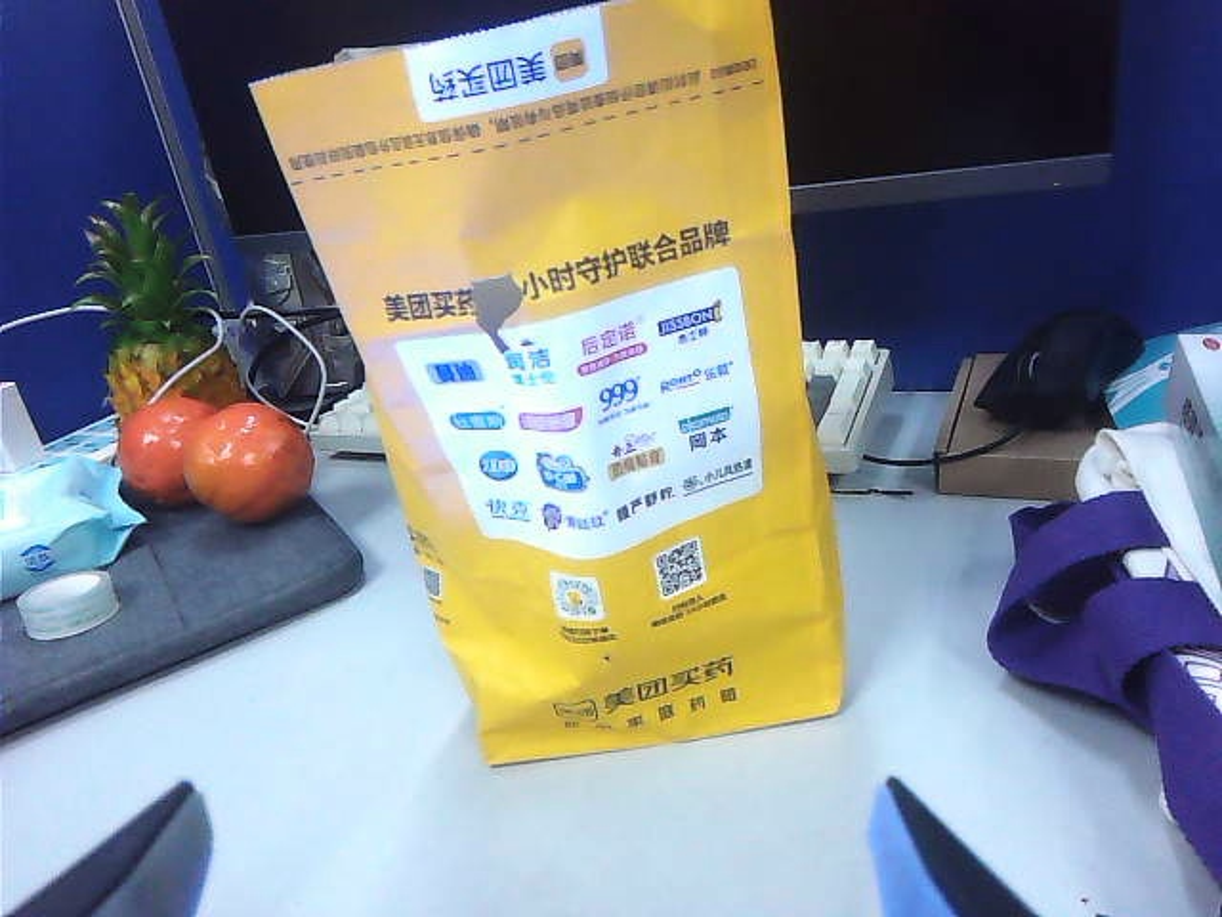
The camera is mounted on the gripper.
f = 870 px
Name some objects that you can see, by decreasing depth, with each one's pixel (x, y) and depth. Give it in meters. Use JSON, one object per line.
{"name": "white box", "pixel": [20, 440], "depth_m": 0.726}
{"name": "pineapple", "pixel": [153, 319], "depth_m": 0.689}
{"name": "white keyboard", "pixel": [846, 383], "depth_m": 0.581}
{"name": "blue tissue pack", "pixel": [67, 514], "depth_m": 0.546}
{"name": "dark gray mat", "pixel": [188, 583], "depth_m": 0.514}
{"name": "black computer mouse", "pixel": [1062, 367], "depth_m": 0.501}
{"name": "brown cardboard box", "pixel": [1035, 465], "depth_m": 0.491}
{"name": "white tape roll", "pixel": [71, 604], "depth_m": 0.477}
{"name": "black computer monitor", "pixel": [886, 102], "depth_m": 0.475}
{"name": "purple and white cloth", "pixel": [1112, 595], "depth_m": 0.314}
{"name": "yellow paper bag", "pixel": [556, 251], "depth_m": 0.253}

